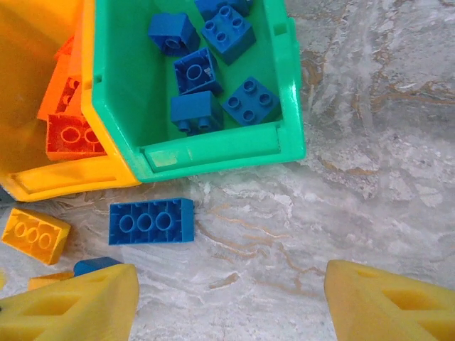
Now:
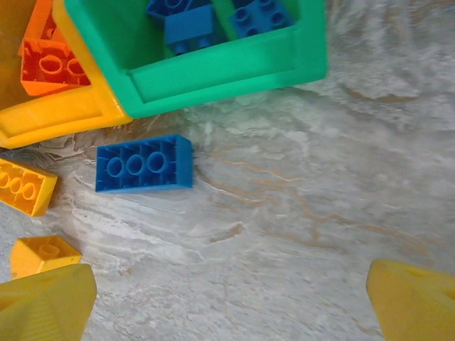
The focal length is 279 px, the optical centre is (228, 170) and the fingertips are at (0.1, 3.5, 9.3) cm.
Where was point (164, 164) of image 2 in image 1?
[170, 223]
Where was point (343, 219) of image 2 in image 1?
[320, 271]
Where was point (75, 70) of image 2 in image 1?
[90, 138]
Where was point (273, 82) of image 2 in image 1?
[262, 161]
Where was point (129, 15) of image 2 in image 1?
[140, 96]
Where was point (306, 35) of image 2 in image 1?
[287, 131]
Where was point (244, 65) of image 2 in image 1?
[238, 148]
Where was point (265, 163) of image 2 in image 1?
[256, 221]
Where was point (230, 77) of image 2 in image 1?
[227, 156]
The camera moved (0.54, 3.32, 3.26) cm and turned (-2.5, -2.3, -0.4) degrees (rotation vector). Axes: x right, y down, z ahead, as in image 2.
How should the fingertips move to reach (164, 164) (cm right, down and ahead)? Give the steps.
Same point in image 1: (170, 223)
Lens distortion: small
Without the rotation = (170, 223) rotated by (2.5, 2.3, 0.4) degrees = (182, 210)
Parallax in y = 210 - 164 = 46 px
Pixels from centre = 210 - 170 = 40 px
Depth = (focal length · move down - pixels from centre · move ahead) / parallax = (279 · 3.32 - 40 · 3.26) / 46 = (926.28 - 130.4) / 46 = 795.88 / 46 = 17.3 cm
Right of the camera = (x - centre x) · depth / focal length = (164 - 228) · 17.3 / 279 = -4.0 cm
Down from the camera = (y - centre y) · depth / focal length = (164 - 170) · 17.3 / 279 = -0.4 cm
From the fingertips = (right, down, depth) - fingertips = (-4.0, -0.4, 17.3) - (0.1, 3.5, 9.3) = (-4.1, -3.9, 8.0) cm
Between the fingers? no
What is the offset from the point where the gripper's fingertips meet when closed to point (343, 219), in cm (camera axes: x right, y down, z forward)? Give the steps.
Same point in image 1: (320, 271)
Lens distortion: small
Without the rotation = (320, 271) rotated by (2.5, 2.3, 0.4) degrees = (330, 259)
Parallax in y = 259 - 219 = 40 px
Pixels from centre = 259 - 170 = 89 px
Depth = (focal length · move down - pixels from centre · move ahead) / parallax = (279 · 3.32 - 89 · 3.26) / 40 = (926.28 - 290.14) / 40 = 636.14 / 40 = 15.9 cm
Right of the camera = (x - centre x) · depth / focal length = (343 - 228) · 15.9 / 279 = 6.6 cm
Down from the camera = (y - centre y) · depth / focal length = (219 - 170) · 15.9 / 279 = 2.8 cm
From the fingertips = (right, down, depth) - fingertips = (6.6, 2.8, 15.9) - (0.1, 3.5, 9.3) = (6.5, -0.7, 6.6) cm
Between the fingers? no
